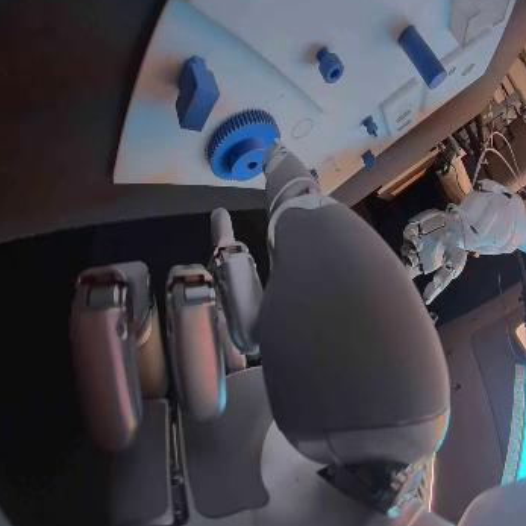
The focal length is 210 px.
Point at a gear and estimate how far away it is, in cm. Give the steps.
Location: (243, 144)
Endpoints: (223, 178), (259, 109)
Size in pixels = √((259 - 223)² + (178 - 109)²) = 78 px
True size ≈ 5.3 cm
Distance from the camera = focal length · true size / size in pixels = 210 · 5.3 / 78 = 14.3 cm
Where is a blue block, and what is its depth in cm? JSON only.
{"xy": [196, 88], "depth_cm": 7.5}
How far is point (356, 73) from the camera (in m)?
0.133
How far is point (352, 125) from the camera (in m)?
0.217
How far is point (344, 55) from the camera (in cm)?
11.0
